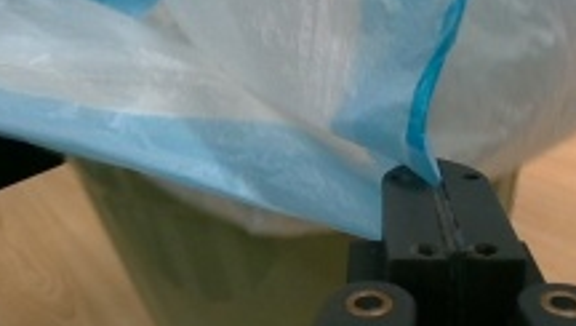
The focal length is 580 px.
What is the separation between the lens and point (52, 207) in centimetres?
53.3

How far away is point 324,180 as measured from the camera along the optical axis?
0.124 m

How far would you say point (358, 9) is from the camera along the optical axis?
11.5 cm

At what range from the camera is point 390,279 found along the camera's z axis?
80mm

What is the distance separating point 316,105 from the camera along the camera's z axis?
12.3 cm

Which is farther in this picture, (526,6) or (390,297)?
(526,6)

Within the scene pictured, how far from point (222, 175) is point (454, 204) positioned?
0.055 meters

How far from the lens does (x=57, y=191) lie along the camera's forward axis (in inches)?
21.90

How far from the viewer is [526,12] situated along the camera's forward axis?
119 mm

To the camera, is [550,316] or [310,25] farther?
[310,25]

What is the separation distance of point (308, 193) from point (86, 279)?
352 millimetres

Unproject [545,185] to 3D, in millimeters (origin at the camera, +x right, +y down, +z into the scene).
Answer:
(210, 18, 447)

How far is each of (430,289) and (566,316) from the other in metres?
0.019

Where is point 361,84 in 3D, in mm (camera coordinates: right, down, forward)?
(15, -16, 116)

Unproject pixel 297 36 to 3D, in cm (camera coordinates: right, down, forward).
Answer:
(0.2, -2.7, 12.4)

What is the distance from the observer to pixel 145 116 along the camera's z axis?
0.138m

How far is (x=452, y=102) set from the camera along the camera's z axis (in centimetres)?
12.6

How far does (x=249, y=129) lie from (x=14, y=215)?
457mm

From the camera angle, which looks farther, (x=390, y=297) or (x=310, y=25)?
(x=310, y=25)

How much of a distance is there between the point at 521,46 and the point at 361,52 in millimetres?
38
